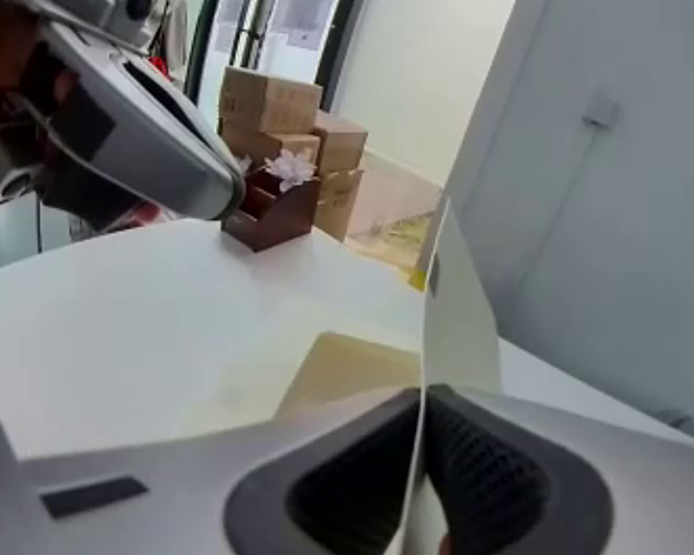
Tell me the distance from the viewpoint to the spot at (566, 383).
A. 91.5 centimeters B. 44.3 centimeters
B.
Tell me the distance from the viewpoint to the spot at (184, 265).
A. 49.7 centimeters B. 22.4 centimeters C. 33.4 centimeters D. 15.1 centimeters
A.
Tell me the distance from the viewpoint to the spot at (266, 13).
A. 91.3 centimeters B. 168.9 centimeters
B.
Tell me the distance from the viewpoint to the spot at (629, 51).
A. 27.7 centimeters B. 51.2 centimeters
B.
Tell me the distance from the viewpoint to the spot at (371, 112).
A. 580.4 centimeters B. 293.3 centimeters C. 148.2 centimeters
C.
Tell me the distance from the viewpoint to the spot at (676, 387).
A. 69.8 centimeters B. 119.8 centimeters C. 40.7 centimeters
A.
